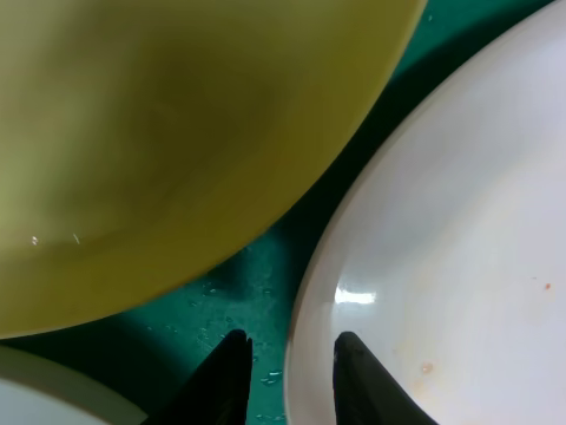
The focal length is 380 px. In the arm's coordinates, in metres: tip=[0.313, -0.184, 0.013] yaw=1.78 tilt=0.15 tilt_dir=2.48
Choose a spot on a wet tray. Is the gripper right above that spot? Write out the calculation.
Wet tray: at (209, 319)
Going straight down, the gripper lands at: (285, 321)
Error right in the picture ≈ -0.022 m
Error up in the picture ≈ -0.002 m
Picture right, in the arm's axes = (cos(yaw), sin(yaw)) = (cos(1.78), sin(1.78)) = (-0.208, 0.978)
Picture up, in the arm's axes = (-sin(yaw), cos(yaw)) = (-0.978, -0.208)
Move = error right × picture right + error up × picture up = -0.022 × (-0.208, 0.978) + (-0.002) × (-0.978, -0.208) = (0.007, -0.021) m
Goal = tip + move = (0.313, -0.184) + (0.007, -0.021) = (0.320, -0.205) m
Length of the move = √(0.007² + (-0.021)²) = 0.022 m
Lined up (within 0.02 m)? 0.022 ≥ 0.02, so no
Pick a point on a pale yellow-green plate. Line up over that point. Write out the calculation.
Pale yellow-green plate: at (126, 154)
Going straight down, the gripper lands at: (285, 321)
Error right in the picture ≈ -0.038 m
Error up in the picture ≈ 0.047 m
Picture right, in the arm's axes = (cos(yaw), sin(yaw)) = (cos(1.78), sin(1.78)) = (-0.208, 0.978)
Picture up, in the arm's axes = (-sin(yaw), cos(yaw)) = (-0.978, -0.208)
Move = error right × picture right + error up × picture up = -0.038 × (-0.208, 0.978) + 0.047 × (-0.978, -0.208) = (-0.038, -0.047) m
Goal = tip + move = (0.313, -0.184) + (-0.038, -0.047) = (0.275, -0.231) m
Length of the move = √((-0.038)² + (-0.047)²) = 0.060 m
Lined up to begin with (within 0.02 m)? 0.060 ≥ 0.02, so no
